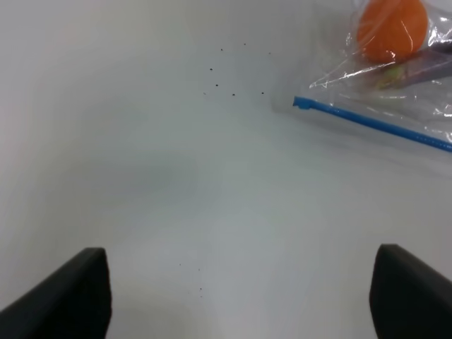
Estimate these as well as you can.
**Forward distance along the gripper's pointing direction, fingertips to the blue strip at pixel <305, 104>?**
approx. 0.414 meters

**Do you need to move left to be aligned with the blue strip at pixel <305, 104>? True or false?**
false

